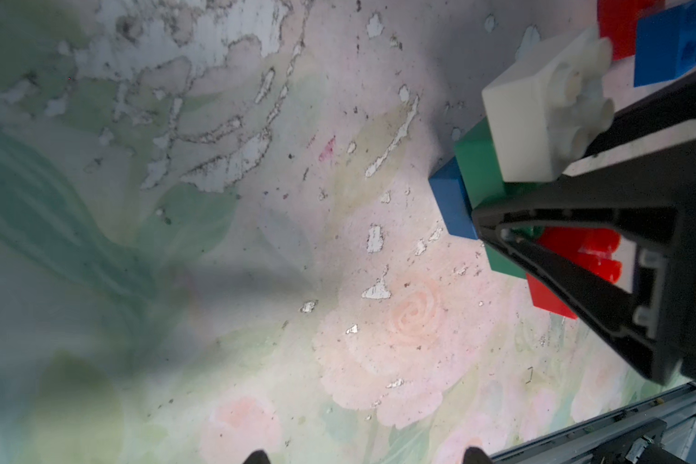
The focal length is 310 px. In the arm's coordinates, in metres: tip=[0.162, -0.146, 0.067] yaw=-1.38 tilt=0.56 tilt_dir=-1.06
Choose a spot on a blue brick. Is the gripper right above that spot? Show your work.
Blue brick: at (448, 188)
Going straight down, the gripper lands at: (304, 363)
Offset right in the image ≈ 0.070 m
Offset up in the image ≈ 0.070 m
Image right, in the arm's axes = (cos(yaw), sin(yaw)) = (cos(-1.38), sin(-1.38)) = (0.190, -0.982)
Image up, in the arm's axes = (-sin(yaw), cos(yaw)) = (0.982, 0.190)
Move = offset right · image right + offset up · image up = 0.070 · (0.190, -0.982) + 0.070 · (0.982, 0.190) = (0.082, -0.055) m
Target = tip + move = (0.162, -0.146) + (0.082, -0.055) = (0.244, -0.201) m
Distance to move = √(0.082² + (-0.055)²) = 0.099 m
Lined up (within 0.02 m)? 0.099 ≥ 0.02, so no
